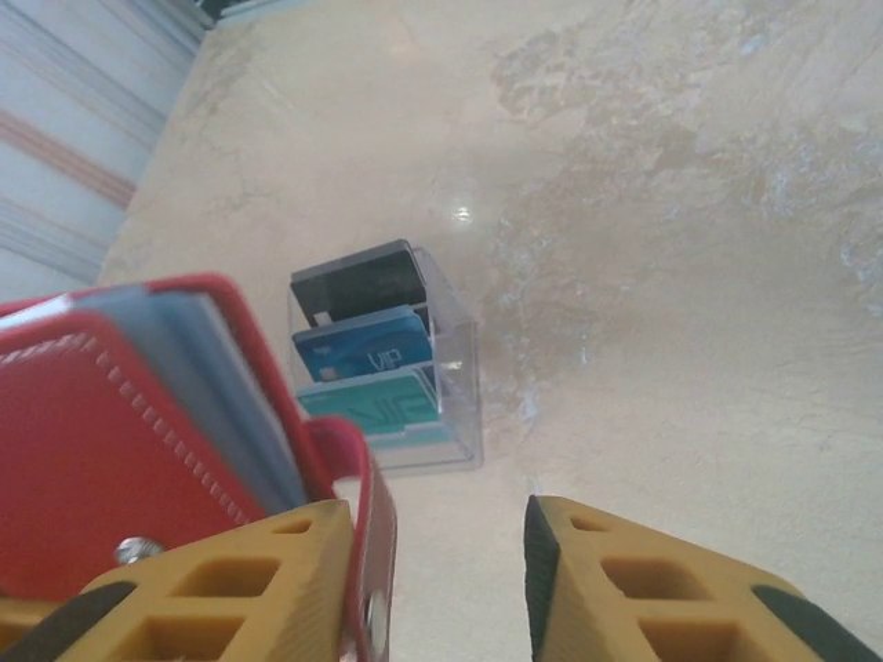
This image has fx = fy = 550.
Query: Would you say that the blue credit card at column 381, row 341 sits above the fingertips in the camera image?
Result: Yes.
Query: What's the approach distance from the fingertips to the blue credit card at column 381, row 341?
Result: Estimated 21.0 cm.
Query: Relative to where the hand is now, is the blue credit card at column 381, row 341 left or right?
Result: Left.
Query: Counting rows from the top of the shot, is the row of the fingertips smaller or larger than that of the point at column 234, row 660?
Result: The row number is smaller for the fingertips.
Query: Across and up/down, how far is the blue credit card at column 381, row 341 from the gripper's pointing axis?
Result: The gripper should go 3.6 cm to the left and 7.7 cm down.
